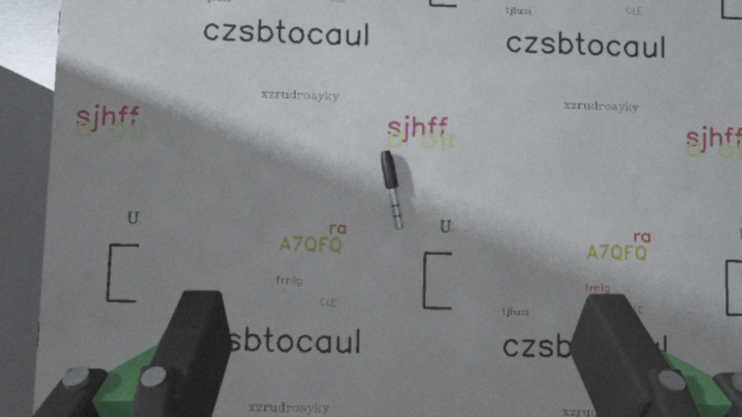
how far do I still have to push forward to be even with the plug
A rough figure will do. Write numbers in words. Twenty centimetres.
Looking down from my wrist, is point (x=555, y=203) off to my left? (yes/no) No.
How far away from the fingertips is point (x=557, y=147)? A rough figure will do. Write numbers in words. Twenty-seven centimetres.
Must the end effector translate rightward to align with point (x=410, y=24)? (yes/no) Yes.
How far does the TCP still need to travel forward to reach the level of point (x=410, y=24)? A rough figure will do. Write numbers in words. Twenty-eight centimetres.
